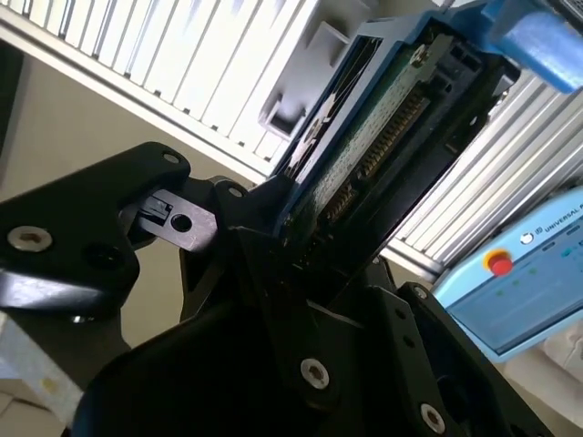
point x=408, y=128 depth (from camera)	9 cm
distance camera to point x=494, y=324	58 cm
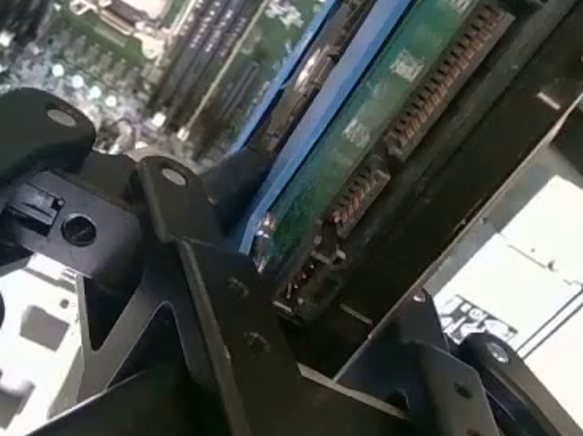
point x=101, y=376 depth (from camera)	9 cm
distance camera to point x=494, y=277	36 cm
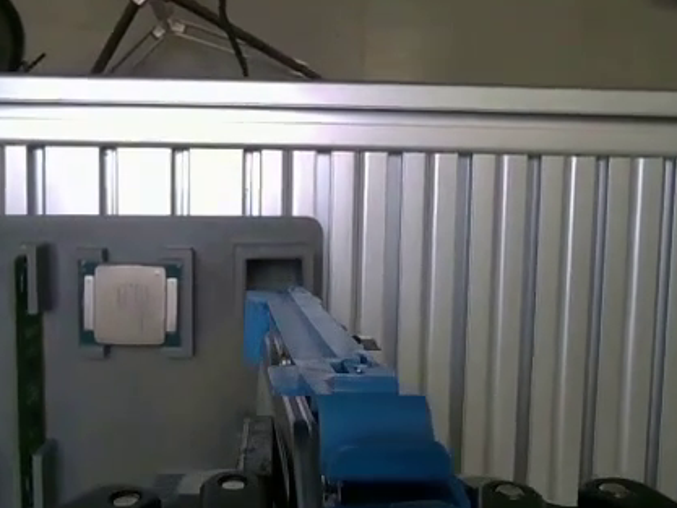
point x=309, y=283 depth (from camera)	33 cm
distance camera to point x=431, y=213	37 cm
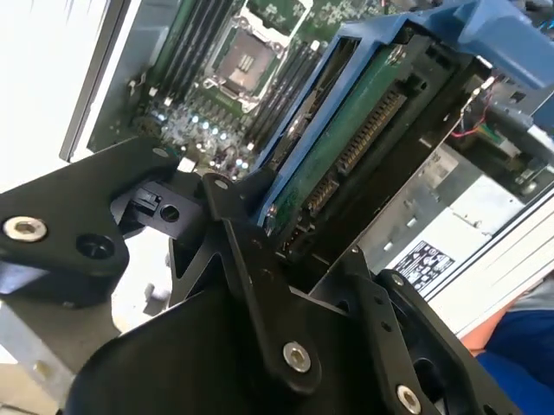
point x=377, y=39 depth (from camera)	10 cm
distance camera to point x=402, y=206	40 cm
